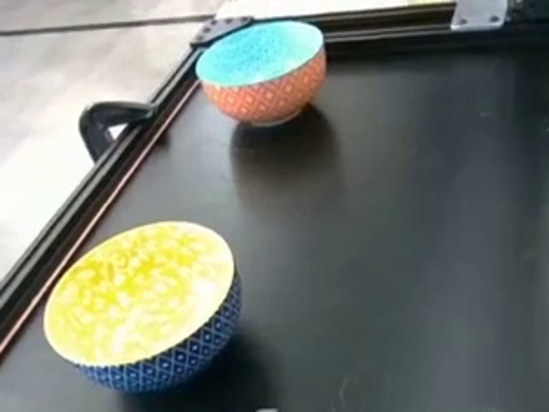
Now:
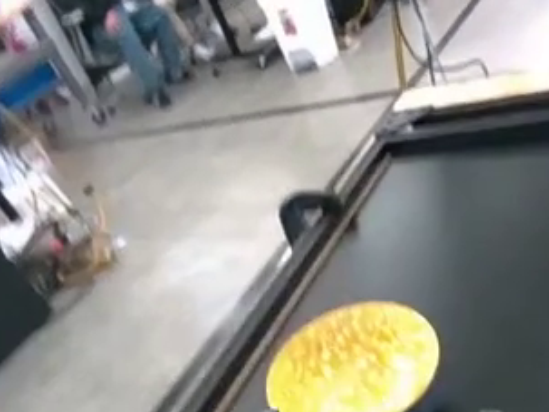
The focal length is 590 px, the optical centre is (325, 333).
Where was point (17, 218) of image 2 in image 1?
out of view
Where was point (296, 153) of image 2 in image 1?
[128, 73]
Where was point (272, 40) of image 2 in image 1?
out of view
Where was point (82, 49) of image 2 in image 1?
out of view
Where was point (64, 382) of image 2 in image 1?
out of view
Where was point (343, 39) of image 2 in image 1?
out of view
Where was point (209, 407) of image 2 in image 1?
out of view
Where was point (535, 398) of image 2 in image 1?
[337, 319]
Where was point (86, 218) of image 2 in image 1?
out of view
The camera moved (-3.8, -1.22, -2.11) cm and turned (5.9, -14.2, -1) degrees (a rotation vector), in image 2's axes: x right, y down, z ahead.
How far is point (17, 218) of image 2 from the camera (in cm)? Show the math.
Same point in image 1: out of view, so can't triangulate
Depth by eye ≈ 331.1 cm
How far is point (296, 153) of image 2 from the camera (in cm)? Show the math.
Same point in image 1: (128, 73)
Lens distortion: small
With the camera's turn undone = (128, 73) rotated by (-5.9, 14.2, 1) degrees = (289, 151)
Parallax in x = 289 − 296 = -7 px, too small to triangulate
Depth by eye ≈ 304.8 cm
